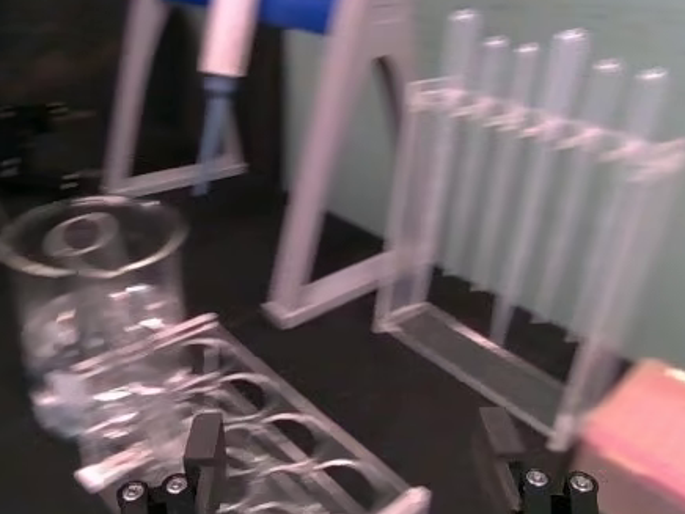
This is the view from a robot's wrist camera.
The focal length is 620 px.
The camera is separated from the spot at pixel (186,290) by 51.3 centimetres.
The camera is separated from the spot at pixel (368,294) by 51.7 centimetres.
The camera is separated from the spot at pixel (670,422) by 33.8 centimetres.
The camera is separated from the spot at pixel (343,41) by 39.5 centimetres.
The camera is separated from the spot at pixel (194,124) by 103.5 centimetres.
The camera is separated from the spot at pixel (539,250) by 82.6 centimetres.
